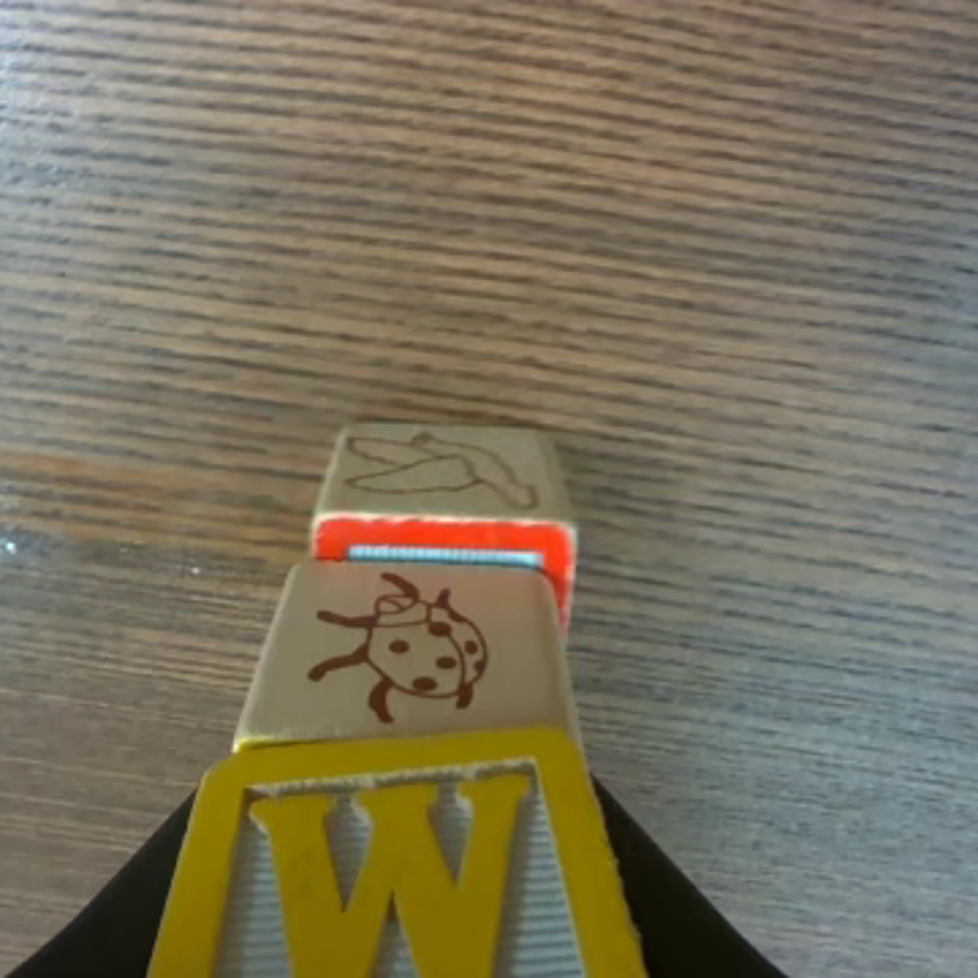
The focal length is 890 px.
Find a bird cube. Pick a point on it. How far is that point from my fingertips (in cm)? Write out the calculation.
Where the fingertips would meet: at (403, 809), depth ~ 9.5 cm
Bird cube: at (441, 490), depth ~ 10.3 cm
Forward = object depth - fingertip depth = 10.3 - 9.5 = 0.8 cm
Right of the fingertips ~ 0.4 cm
Down from the fingertips ~ -3.4 cm
Total distance = sqrt(forward**2 + right**2 + down**2) = sqrt(0.8**2 + 0.4**2 + (-3.4)**2) = 3.5 cm
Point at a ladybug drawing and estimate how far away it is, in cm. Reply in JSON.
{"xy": [422, 650], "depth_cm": 8.4}
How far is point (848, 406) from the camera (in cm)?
12.1
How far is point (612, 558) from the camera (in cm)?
13.3
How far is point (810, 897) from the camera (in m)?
0.159
